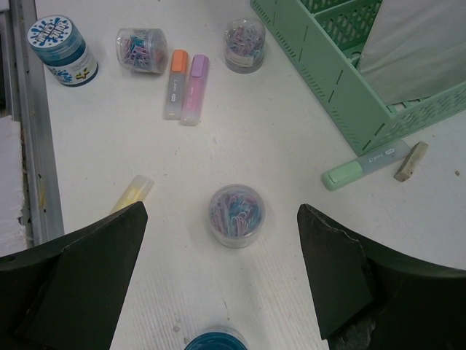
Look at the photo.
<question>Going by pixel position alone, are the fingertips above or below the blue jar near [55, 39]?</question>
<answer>Below</answer>
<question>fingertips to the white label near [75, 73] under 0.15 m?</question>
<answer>No</answer>
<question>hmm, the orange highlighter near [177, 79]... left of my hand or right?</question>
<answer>left</answer>
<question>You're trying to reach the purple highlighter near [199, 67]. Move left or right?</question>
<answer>left</answer>
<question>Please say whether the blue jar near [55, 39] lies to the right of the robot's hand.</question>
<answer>No</answer>
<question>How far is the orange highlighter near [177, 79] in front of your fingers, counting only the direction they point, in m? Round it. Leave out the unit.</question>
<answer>0.28</answer>
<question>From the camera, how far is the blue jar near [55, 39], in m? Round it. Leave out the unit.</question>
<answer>0.37</answer>
